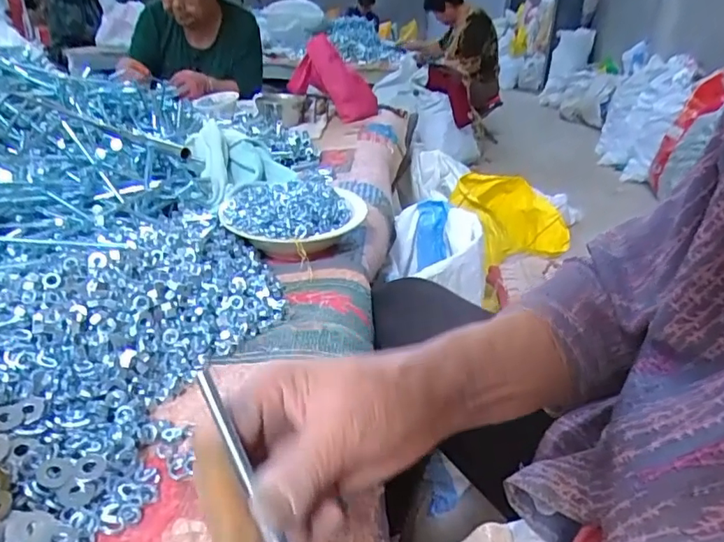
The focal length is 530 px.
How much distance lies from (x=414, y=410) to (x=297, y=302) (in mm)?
284

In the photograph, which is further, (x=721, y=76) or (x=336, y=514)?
(x=721, y=76)

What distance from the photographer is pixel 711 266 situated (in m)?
0.230

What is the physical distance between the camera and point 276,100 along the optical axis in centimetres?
124.6

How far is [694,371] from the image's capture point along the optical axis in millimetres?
263

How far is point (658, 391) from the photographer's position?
270 mm

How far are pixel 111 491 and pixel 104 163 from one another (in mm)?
405

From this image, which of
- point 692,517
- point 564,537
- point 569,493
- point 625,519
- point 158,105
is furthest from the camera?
point 158,105

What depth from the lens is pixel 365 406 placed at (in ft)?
0.777

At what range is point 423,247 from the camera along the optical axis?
1033mm

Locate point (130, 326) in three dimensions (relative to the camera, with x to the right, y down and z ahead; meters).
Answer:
(-0.186, 0.045, 0.429)

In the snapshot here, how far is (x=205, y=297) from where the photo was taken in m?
0.473

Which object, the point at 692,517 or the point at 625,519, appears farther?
the point at 625,519

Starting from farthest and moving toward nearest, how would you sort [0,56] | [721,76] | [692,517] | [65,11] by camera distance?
[65,11] → [721,76] → [0,56] → [692,517]

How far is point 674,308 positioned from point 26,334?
1.350 ft

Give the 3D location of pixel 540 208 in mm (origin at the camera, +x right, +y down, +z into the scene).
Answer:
(417, -146, 1245)

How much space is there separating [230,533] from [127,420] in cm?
18.7

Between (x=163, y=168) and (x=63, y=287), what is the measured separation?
0.281 m

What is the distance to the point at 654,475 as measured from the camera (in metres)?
0.235

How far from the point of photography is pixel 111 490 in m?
0.320

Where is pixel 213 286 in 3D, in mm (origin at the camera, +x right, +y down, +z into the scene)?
(-136, 14, 488)

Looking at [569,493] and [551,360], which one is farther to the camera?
[569,493]

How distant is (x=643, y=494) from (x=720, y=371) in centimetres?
6.7
